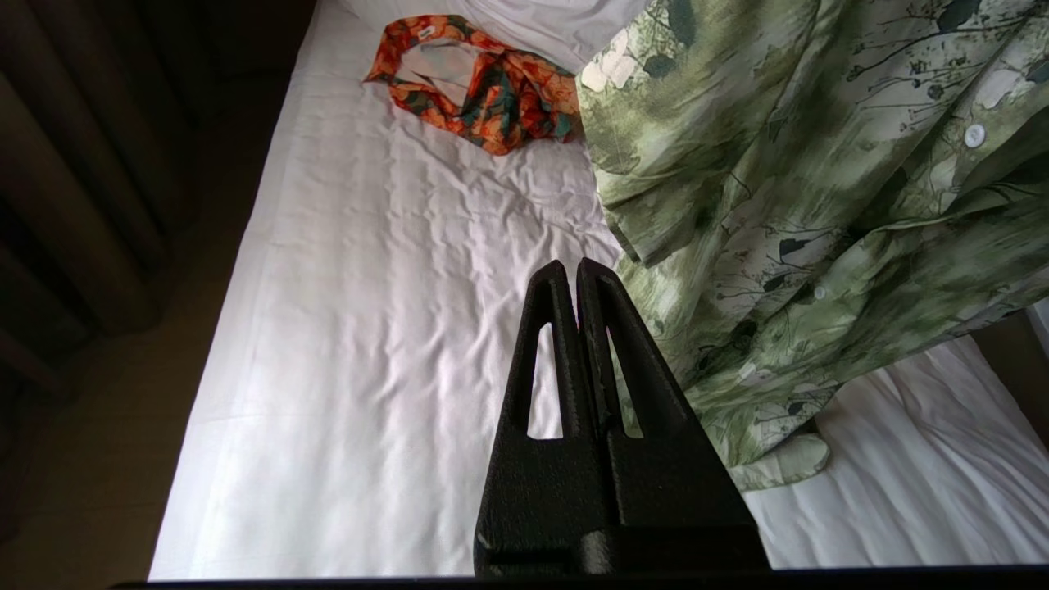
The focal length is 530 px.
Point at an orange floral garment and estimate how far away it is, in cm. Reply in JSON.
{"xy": [519, 107], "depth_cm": 99.8}
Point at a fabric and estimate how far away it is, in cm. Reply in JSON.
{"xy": [406, 226], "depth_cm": 87.5}
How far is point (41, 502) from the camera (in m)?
1.106
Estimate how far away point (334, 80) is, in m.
1.102
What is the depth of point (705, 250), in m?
0.373
